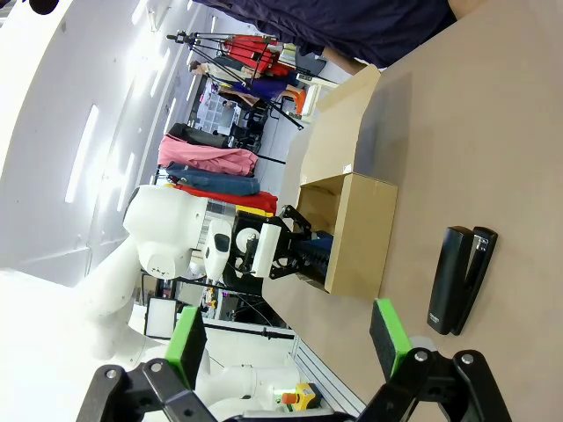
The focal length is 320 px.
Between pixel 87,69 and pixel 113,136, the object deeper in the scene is pixel 113,136.
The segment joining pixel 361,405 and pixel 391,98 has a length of 0.7 m.
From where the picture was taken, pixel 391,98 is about 0.5 m away.
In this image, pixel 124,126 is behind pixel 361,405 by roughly 3.7 m.
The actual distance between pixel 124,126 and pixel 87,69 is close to 1.9 m.
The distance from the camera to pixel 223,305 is 3.2 m.
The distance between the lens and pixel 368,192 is 0.5 m.
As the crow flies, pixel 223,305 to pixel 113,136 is 2.8 m.
